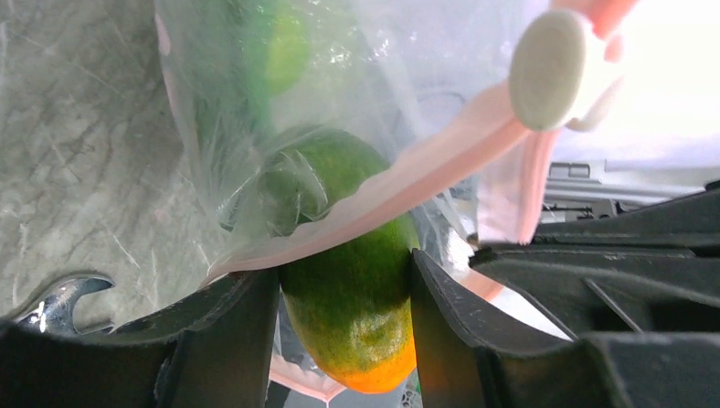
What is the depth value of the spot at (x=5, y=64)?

20.8 centimetres

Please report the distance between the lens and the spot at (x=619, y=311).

13.5 centimetres

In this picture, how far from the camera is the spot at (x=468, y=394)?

6.2 centimetres

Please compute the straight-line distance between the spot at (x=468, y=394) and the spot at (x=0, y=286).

26.1 centimetres

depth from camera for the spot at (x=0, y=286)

21.3 centimetres

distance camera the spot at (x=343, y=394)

55.1 centimetres

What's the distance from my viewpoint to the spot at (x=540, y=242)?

12.4 centimetres

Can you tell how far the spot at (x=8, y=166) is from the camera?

21.2 centimetres

